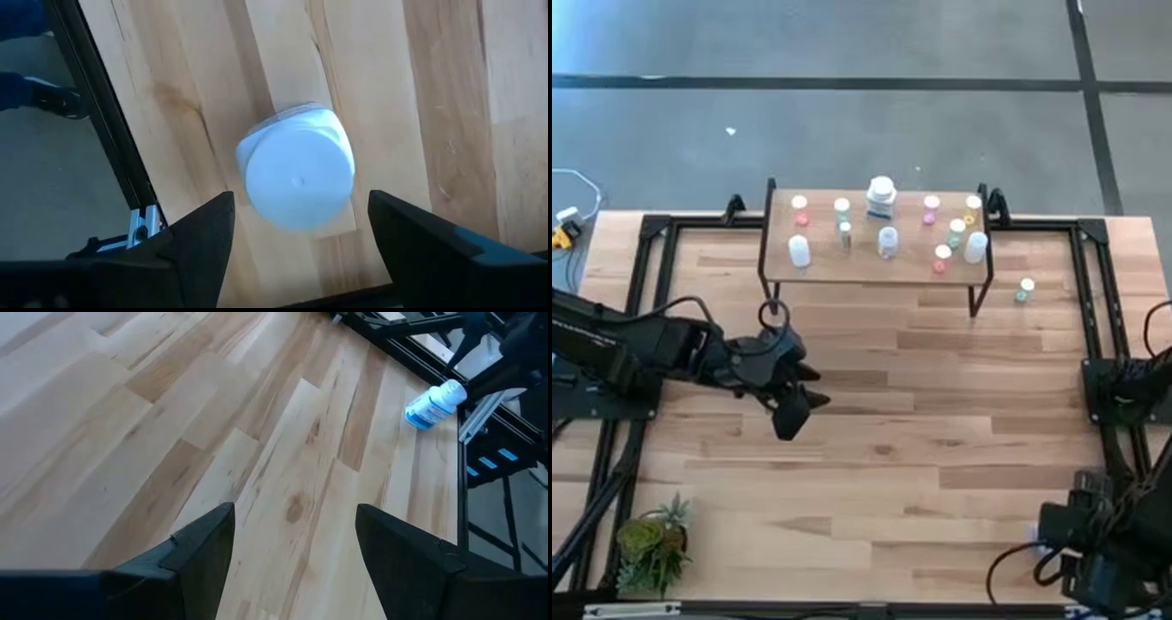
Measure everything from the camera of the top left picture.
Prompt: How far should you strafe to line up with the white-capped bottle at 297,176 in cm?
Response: 0.4 centimeters to the left

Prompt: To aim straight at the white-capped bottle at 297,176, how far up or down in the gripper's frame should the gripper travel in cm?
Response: 1.3 centimeters up

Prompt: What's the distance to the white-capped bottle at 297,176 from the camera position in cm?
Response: 9.9 centimeters

